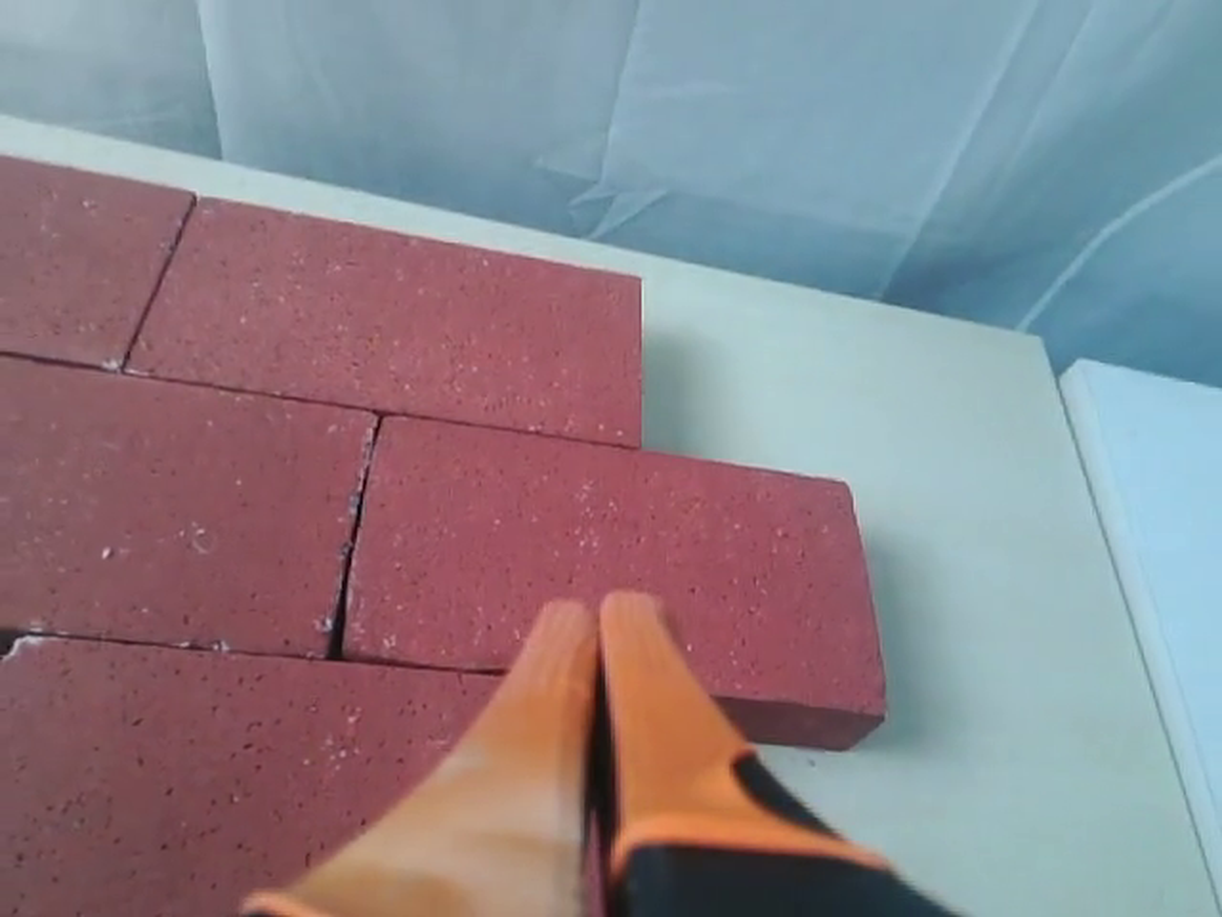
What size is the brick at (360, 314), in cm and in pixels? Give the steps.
Real size ≈ 23.2 cm
Opposite edges: (164, 284), (639, 359)
Size in the image = √((639 - 164)² + (359 - 284)²) = 481 px
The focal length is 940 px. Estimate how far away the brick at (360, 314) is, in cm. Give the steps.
Depth = focal length · real size / size in the image = 940 · 23.2 / 481 = 45.3 cm
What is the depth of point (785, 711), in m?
0.407
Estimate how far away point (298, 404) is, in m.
0.428
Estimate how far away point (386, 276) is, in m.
0.482
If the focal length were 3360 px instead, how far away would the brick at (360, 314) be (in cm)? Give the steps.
Depth = focal length · real size / size in the image = 3360 · 23.2 / 481 = 162.1 cm
